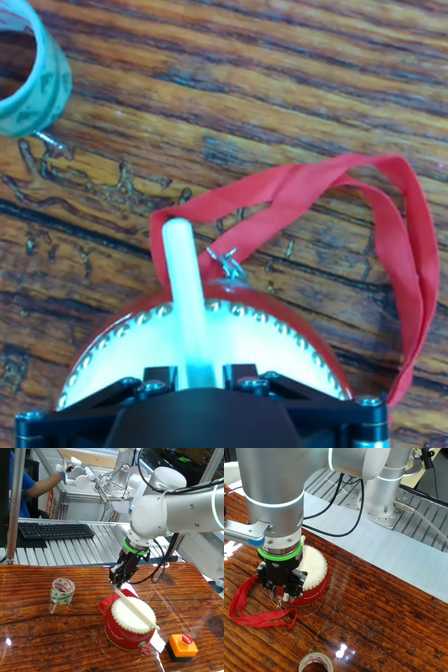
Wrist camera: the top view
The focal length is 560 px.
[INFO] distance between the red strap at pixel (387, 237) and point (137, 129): 20.0 centimeters
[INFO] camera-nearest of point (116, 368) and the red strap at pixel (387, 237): point (116, 368)
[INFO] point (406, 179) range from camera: 40.1 centimeters
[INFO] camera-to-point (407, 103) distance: 42.2 centimeters
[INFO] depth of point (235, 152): 42.0 centimeters
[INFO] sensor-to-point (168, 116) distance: 42.3 centimeters
